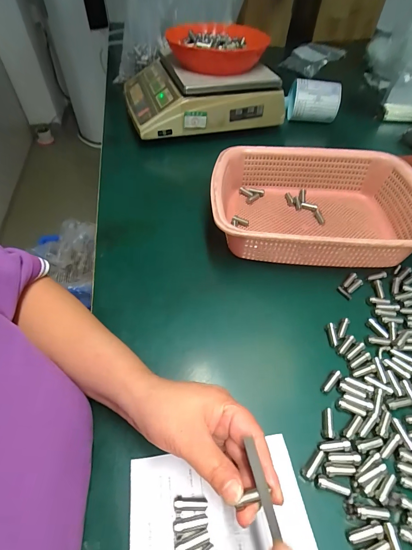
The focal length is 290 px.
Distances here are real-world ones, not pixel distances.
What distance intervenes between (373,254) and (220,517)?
1.083 ft

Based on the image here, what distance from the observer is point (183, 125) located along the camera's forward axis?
617mm

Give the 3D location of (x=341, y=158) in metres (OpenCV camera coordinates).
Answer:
(0.222, -0.191, 0.476)

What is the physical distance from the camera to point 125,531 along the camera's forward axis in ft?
0.75

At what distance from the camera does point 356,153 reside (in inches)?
18.74

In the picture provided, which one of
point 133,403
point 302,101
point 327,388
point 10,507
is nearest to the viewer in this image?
point 10,507

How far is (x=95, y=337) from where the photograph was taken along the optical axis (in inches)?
10.65

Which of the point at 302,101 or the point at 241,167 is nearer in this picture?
the point at 241,167

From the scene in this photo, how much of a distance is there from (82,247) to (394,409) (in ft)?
3.72

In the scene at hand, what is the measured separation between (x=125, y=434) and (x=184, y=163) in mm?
556

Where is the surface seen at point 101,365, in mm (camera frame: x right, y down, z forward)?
(-89, 77, 248)

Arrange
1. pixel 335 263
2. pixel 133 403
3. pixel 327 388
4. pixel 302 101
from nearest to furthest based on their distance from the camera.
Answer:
pixel 133 403 < pixel 327 388 < pixel 335 263 < pixel 302 101

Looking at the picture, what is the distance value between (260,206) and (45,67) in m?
2.62

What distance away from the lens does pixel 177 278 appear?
393 millimetres

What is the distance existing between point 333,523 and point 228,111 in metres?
0.67

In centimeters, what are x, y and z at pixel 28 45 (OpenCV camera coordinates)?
(-106.8, -138.0, 174.5)

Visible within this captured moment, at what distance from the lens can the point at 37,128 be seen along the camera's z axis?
2.11 metres

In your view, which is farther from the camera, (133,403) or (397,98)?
(397,98)

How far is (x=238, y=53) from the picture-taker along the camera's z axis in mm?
554

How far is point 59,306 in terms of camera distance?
28.9 centimetres

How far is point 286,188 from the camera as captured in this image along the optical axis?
522 millimetres

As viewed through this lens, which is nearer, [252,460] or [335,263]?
[252,460]

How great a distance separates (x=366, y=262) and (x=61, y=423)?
0.39 metres
